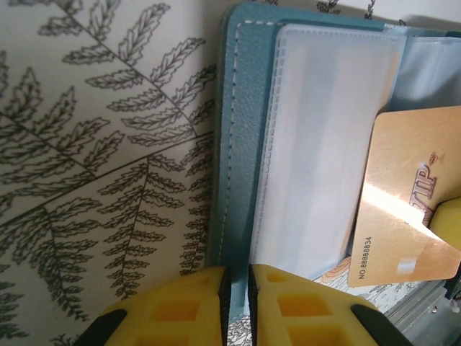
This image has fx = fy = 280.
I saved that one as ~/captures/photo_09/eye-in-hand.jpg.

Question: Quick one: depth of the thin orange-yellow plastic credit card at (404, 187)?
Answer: 11.1 cm

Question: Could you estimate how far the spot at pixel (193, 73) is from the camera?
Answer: 6.3 cm

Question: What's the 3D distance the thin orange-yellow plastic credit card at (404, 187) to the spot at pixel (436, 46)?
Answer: 5.2 cm

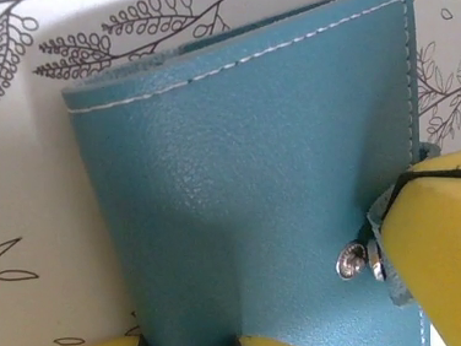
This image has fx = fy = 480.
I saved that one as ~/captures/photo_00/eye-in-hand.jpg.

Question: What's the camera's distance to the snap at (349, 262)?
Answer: 10.5 cm

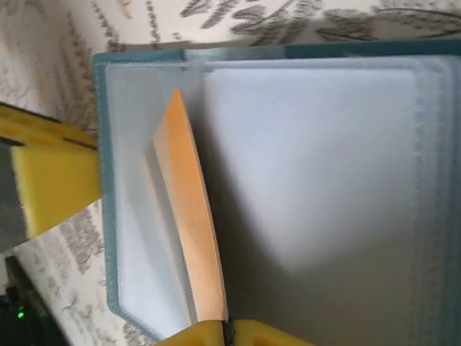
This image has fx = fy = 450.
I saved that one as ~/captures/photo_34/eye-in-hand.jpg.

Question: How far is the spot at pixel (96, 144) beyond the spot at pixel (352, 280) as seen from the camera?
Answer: 9.1 cm

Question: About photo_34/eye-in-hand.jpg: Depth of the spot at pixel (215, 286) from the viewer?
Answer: 10.5 cm

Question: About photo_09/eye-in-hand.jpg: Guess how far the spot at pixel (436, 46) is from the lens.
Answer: 9.8 cm

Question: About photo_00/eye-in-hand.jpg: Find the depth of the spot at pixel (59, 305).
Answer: 8.1 cm

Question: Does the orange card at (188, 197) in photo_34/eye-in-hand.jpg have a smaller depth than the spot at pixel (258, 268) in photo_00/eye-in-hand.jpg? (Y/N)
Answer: N

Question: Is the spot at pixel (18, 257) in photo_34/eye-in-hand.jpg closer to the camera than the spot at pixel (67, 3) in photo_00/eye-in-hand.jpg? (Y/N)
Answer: N

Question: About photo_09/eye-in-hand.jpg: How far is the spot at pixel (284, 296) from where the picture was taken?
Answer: 6.8 cm

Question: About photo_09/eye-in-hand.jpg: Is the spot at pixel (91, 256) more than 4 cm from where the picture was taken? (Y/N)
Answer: Y

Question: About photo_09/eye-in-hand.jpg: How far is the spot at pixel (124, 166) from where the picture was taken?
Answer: 6.3 cm

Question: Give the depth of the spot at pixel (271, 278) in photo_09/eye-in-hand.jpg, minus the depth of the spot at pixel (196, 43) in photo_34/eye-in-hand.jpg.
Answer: -4.2 cm

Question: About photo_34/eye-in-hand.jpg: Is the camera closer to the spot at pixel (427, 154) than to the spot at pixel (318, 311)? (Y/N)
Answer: Y

